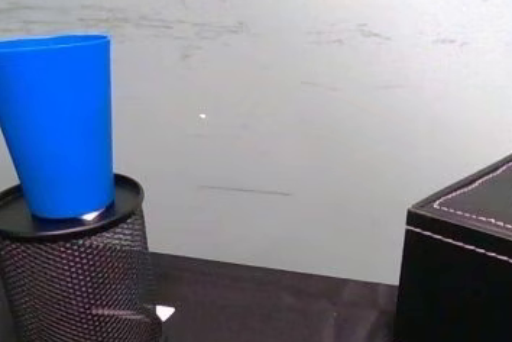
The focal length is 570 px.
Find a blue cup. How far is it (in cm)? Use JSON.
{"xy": [47, 84], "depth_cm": 25.0}
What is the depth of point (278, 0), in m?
0.595
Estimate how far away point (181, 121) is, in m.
0.702
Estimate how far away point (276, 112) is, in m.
0.651
